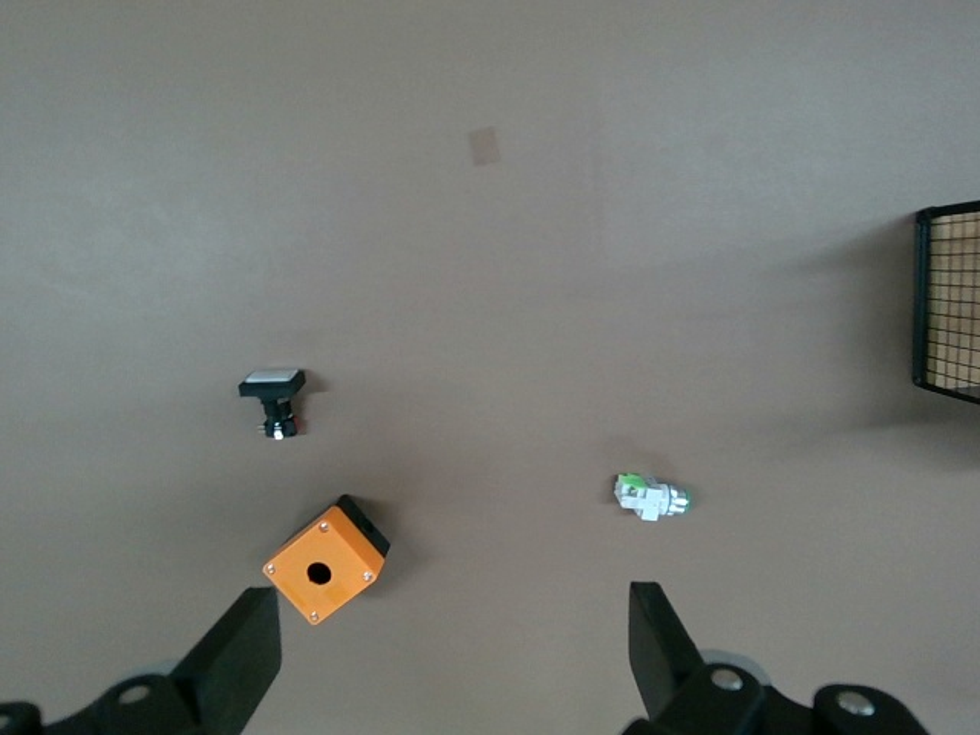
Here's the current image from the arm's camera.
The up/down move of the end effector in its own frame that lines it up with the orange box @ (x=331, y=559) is 12.8 cm down.
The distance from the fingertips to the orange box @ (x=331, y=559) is 38.3 cm.
